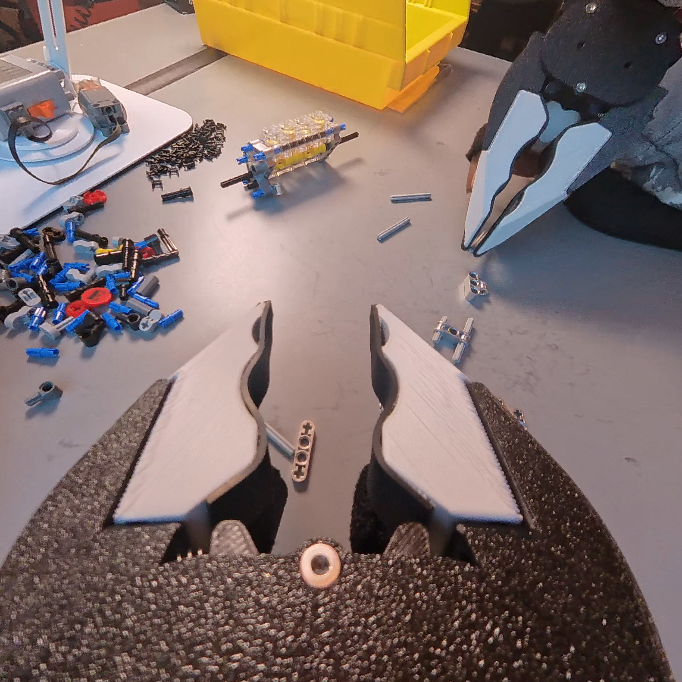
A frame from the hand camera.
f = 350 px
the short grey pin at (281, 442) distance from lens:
0.179 m
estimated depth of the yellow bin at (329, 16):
0.357 m
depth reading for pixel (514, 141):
0.243 m
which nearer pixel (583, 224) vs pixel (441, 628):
pixel (441, 628)
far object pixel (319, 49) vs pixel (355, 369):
pixel (319, 49)
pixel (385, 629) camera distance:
0.045 m
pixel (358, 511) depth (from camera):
0.168 m
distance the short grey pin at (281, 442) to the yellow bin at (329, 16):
0.421 m
